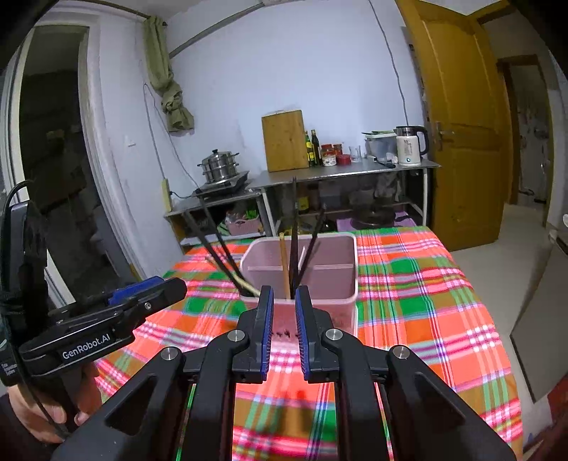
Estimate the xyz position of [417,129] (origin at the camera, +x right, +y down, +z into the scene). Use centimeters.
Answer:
(76.5, -61.8, 95.4)

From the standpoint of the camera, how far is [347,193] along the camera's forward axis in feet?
5.004

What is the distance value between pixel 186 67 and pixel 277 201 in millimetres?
1431

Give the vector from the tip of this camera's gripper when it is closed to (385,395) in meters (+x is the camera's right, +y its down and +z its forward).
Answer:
(0.035, 0.019, -0.073)

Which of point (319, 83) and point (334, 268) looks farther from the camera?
point (319, 83)

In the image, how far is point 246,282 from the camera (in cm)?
28.3

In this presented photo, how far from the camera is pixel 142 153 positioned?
3.824 ft

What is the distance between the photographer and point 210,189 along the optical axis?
4.341 ft

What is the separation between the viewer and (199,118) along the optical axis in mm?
1503

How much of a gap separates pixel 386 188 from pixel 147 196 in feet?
5.376

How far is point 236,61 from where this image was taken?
126.3 centimetres

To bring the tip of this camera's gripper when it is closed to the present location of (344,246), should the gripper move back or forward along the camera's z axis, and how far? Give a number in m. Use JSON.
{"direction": "forward", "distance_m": 0.161}

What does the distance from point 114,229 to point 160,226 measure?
0.349m

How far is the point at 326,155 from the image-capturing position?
144.9 centimetres

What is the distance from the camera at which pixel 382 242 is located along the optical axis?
0.504m

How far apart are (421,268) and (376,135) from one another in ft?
3.730

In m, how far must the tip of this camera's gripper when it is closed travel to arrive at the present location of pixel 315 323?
0.044

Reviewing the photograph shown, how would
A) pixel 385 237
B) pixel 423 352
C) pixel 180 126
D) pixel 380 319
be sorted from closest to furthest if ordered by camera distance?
pixel 423 352 → pixel 380 319 → pixel 385 237 → pixel 180 126

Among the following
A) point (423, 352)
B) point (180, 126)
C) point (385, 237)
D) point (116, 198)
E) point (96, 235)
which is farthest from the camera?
point (96, 235)

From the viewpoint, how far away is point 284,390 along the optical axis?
9.29 inches

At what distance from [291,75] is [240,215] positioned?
44.08 inches

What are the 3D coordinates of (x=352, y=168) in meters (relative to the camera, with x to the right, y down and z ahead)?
(0.424, -0.424, 1.235)

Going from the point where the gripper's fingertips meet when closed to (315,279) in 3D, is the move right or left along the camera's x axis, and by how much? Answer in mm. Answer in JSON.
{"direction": "right", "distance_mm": 41}

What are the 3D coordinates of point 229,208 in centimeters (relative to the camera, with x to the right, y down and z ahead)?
(-36.2, -20.1, 145.6)

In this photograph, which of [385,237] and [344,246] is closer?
[344,246]

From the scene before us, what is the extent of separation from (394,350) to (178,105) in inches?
75.66
